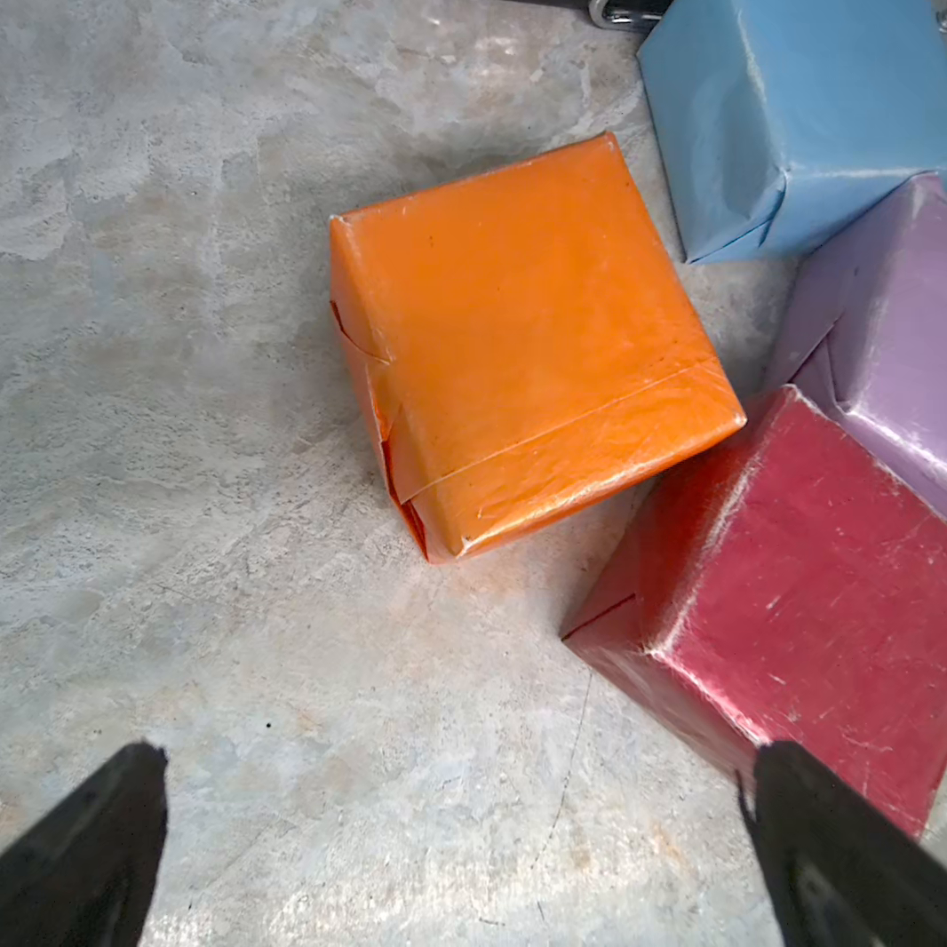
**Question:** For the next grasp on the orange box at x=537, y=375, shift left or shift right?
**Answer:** Right

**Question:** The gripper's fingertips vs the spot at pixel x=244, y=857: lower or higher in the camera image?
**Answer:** Higher

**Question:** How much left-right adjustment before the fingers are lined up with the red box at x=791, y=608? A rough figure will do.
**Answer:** Right by 13 cm

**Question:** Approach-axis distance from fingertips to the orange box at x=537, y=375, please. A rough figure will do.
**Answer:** About 15 cm

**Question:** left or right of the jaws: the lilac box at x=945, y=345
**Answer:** Right

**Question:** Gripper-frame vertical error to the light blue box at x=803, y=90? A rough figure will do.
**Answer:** Up by 9 cm

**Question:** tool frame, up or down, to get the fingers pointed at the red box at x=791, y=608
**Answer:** Down

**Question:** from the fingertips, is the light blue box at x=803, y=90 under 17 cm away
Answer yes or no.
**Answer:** No

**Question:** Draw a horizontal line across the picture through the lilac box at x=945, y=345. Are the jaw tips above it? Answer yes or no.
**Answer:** No

